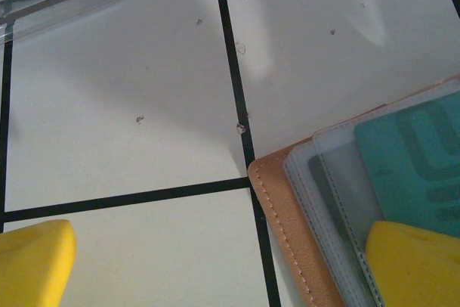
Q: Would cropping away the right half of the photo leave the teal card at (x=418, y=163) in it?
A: No.
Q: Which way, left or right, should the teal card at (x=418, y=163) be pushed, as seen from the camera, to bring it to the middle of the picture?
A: Left.
